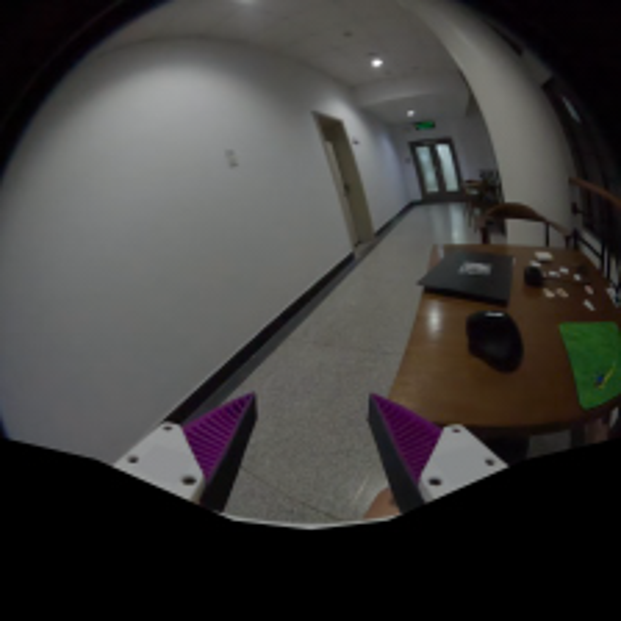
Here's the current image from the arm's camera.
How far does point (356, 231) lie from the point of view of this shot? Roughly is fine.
It's roughly 376 centimeters from the lens.
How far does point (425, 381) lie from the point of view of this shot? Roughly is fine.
It's roughly 30 centimeters from the lens.
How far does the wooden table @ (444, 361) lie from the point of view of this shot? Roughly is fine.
It's roughly 32 centimeters from the lens.
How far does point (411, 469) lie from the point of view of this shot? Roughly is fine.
It's roughly 7 centimeters from the lens.
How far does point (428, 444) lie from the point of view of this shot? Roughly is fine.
It's roughly 9 centimeters from the lens.
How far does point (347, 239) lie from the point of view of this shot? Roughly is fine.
It's roughly 302 centimeters from the lens.
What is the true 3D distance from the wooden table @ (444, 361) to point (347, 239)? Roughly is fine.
Straight line: 289 centimeters.
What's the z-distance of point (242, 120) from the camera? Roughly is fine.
About 146 centimeters from the camera.
